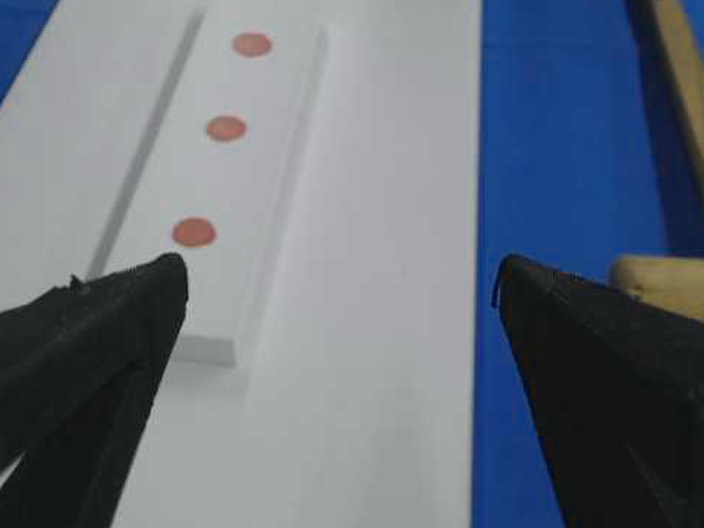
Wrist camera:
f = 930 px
The distance between the camera and pixel 167,184 comes out to 0.387 meters.
From the lens, pixel 206,449 is about 0.328 meters away.
The distance from the camera to pixel 257,426 is 0.335 meters.
